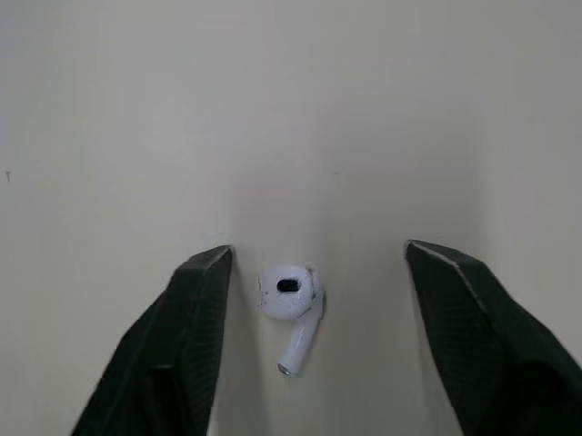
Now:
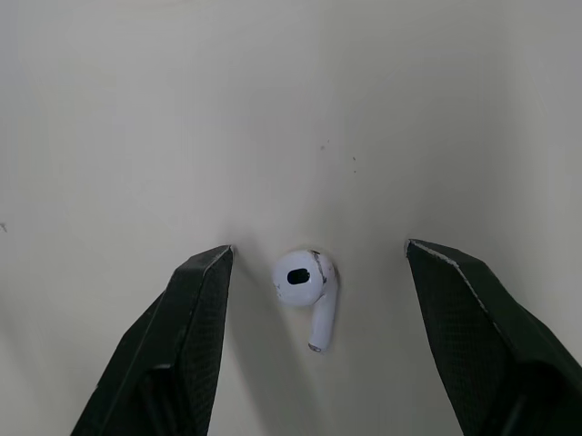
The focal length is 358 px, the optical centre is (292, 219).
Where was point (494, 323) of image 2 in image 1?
on the gripper
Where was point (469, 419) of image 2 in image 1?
on the gripper
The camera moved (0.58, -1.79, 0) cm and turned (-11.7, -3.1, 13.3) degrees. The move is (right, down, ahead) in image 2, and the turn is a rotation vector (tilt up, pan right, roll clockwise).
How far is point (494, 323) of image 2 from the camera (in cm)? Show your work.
In image 1: it moves with the camera, so can't triangulate
Estimated depth: about 6.2 cm
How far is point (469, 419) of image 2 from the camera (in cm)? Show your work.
In image 1: it moves with the camera, so can't triangulate
Estimated depth: about 7.0 cm
